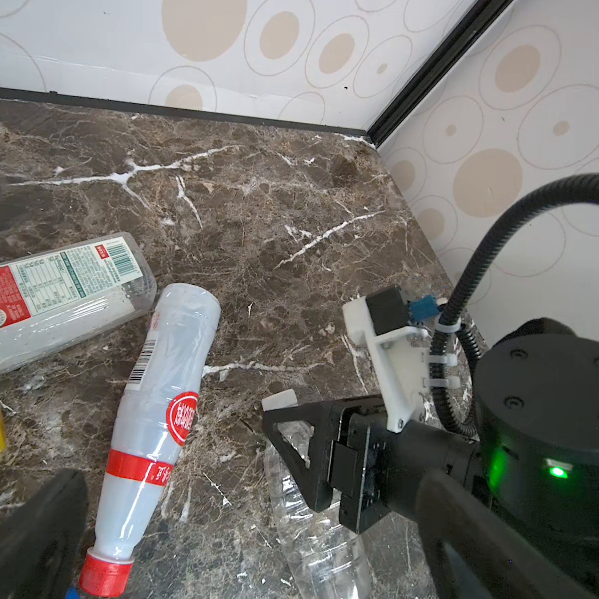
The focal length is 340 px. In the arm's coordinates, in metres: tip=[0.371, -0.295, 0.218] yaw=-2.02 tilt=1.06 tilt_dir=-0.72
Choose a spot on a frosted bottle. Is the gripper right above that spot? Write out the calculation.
Frosted bottle: at (160, 400)
Going straight down, the gripper lands at: (144, 500)
Gap right in the picture ≈ 0.000 m
Gap up in the picture ≈ 0.059 m
Picture right, in the arm's axes = (cos(yaw), sin(yaw)) = (cos(-2.02), sin(-2.02)) = (-0.434, -0.901)
Picture up, in the arm's axes = (-sin(yaw), cos(yaw)) = (0.901, -0.434)
Move = gap right * picture right + gap up * picture up = 0.000 * (-0.434, -0.901) + 0.059 * (0.901, -0.434) = (0.053, -0.026) m
Goal = tip + move = (0.371, -0.295) + (0.053, -0.026) = (0.424, -0.321) m
Length of the move = sqrt(0.053^2 + (-0.026)^2) = 0.059 m
Lined up (within 0.02 m)? 0.059 >= 0.02, so no
